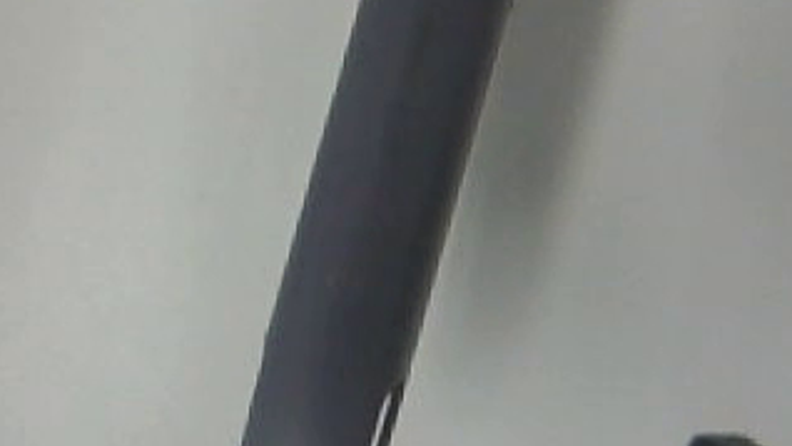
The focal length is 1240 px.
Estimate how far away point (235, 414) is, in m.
0.361
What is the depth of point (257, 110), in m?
0.357
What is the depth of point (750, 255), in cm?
34.3
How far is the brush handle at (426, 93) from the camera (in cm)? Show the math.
Physical size ≈ 2.7 cm
Endpoints: (342, 70), (479, 108)
Size in the image = √((479 − 342)² + (108 − 70)²) = 142 px
Depth = focal length × physical size / size in the image = 1240 × 2.7 / 142 = 23.6 cm
